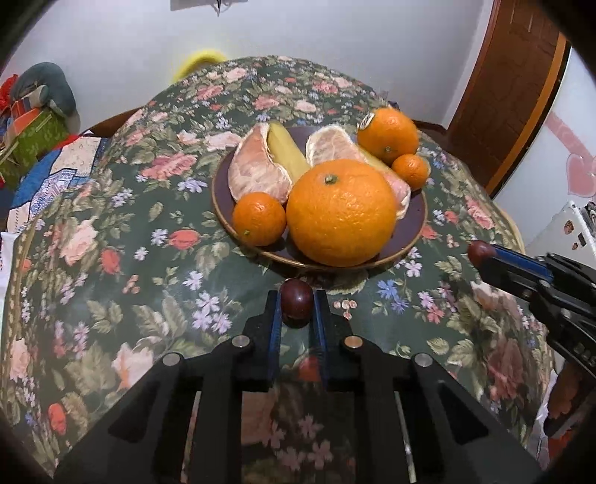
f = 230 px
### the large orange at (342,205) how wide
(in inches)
2.4 inches

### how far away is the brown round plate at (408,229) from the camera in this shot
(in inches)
6.6 inches

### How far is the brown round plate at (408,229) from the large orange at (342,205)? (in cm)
8.7 centimetres

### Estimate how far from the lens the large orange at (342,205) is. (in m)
0.111 metres

